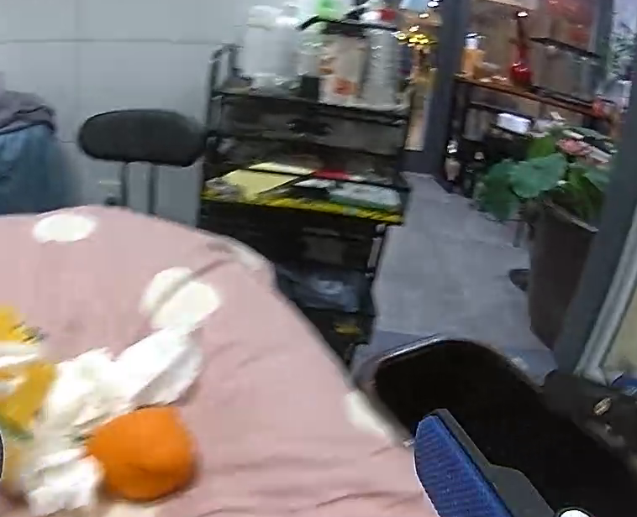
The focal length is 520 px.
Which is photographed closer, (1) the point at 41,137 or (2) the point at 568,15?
(1) the point at 41,137

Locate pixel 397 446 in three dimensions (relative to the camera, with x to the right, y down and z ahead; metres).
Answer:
(0.053, 0.116, 0.308)

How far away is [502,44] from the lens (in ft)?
13.44

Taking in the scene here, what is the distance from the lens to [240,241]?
3.173ft

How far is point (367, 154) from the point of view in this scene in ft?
2.91

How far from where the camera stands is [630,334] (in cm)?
155.7

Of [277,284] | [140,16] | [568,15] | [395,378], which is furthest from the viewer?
[568,15]

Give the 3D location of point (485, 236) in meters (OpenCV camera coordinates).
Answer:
(1.127, -0.150, 3.345)

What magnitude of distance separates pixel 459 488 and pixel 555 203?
7.225ft

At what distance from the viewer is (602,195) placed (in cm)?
198.1

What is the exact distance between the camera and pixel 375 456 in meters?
0.29

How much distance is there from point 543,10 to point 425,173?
192.3 centimetres

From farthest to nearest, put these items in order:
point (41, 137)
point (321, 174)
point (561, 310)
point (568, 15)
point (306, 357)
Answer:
1. point (568, 15)
2. point (561, 310)
3. point (41, 137)
4. point (321, 174)
5. point (306, 357)

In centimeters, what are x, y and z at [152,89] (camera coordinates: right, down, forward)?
(-42.3, -45.2, 126.1)

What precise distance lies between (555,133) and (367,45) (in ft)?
6.34

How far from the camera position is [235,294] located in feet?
1.41

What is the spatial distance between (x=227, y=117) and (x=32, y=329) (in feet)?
1.94

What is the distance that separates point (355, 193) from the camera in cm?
82.2

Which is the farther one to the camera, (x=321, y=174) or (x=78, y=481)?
(x=321, y=174)

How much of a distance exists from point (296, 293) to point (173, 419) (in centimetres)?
65.9

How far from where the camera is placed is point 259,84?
2.917 ft

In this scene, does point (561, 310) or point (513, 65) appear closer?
point (561, 310)

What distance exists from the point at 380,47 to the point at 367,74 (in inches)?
2.11
